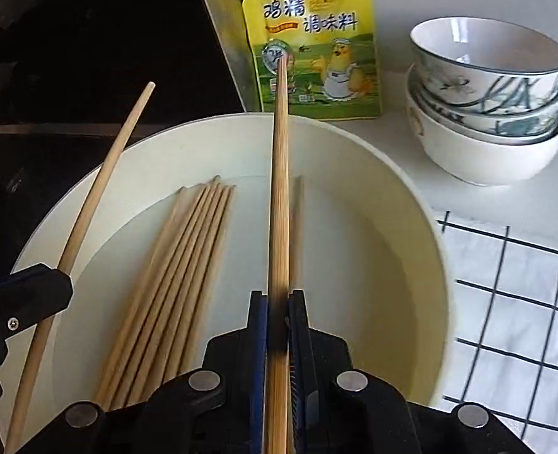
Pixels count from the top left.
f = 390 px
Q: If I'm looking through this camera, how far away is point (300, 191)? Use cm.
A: ~29.2cm
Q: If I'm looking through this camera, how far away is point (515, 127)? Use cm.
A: ~20.9cm
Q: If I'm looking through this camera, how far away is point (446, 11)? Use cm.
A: ~28.1cm
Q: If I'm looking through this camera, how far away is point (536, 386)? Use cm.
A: ~19.0cm
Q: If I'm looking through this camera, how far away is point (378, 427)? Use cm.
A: ~6.4cm
